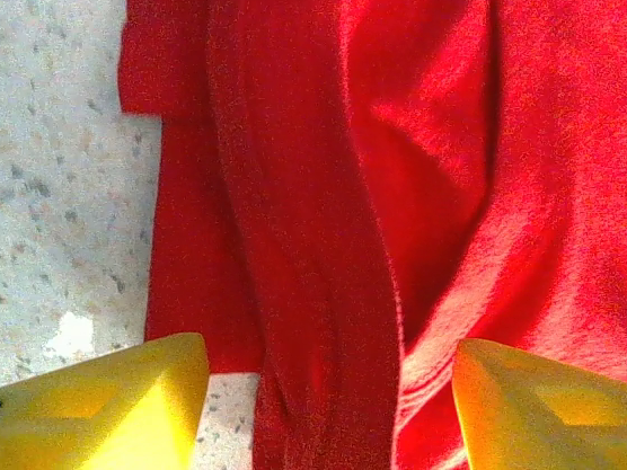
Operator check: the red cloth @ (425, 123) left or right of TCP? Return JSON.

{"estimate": "right"}

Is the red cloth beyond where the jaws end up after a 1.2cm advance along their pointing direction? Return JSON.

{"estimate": true}

